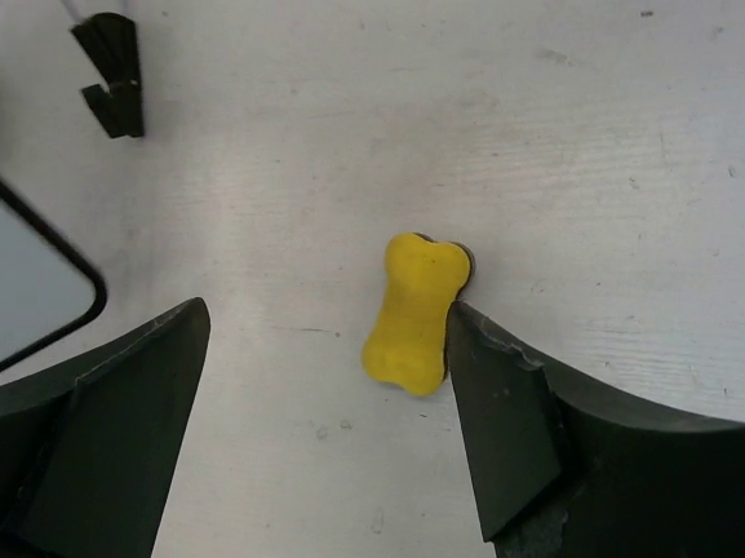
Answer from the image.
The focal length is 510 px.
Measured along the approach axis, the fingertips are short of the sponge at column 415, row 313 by 0.05 meters.
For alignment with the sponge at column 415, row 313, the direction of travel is right.
